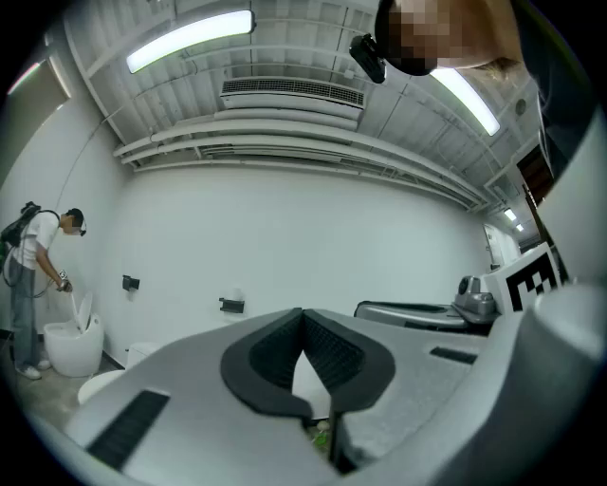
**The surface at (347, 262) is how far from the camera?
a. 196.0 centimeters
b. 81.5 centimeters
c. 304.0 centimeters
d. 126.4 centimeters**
d.

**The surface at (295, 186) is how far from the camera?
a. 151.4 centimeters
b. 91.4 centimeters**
a.

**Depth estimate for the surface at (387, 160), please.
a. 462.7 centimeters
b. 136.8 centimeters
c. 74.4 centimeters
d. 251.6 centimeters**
b.

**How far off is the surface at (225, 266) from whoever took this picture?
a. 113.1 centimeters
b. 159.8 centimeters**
a.

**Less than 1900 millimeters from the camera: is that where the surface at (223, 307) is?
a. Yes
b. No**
a.

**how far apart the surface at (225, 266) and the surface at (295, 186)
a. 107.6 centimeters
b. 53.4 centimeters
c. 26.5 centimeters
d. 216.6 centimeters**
a.

